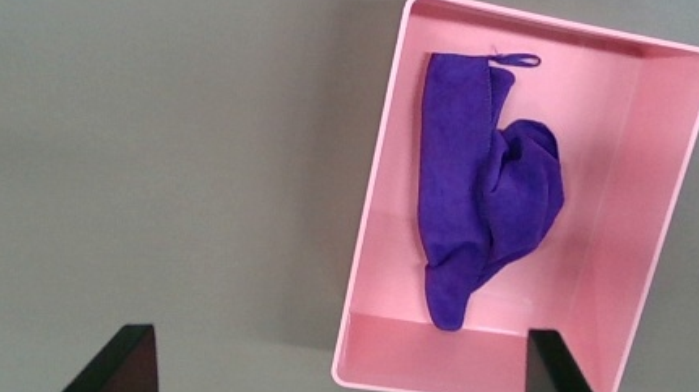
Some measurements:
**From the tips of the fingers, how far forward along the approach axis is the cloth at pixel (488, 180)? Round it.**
37 cm

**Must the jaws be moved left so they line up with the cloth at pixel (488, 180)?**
No

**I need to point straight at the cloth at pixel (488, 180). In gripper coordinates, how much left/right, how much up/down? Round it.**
10 cm right, 4 cm down

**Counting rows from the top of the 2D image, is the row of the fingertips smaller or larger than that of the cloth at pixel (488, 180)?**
Larger

